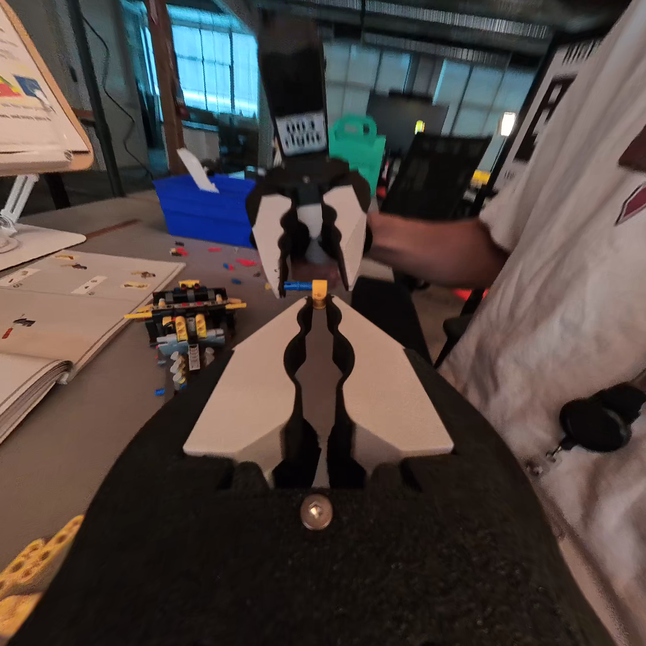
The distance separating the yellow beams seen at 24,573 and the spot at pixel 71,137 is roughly 575 millimetres.
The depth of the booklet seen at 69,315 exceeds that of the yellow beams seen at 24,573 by 172 millimetres.
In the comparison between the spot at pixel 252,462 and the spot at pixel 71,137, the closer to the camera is the spot at pixel 252,462.
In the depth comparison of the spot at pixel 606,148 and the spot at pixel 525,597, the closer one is the spot at pixel 525,597.
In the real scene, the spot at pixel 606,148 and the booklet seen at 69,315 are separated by 538 millimetres, point to point.
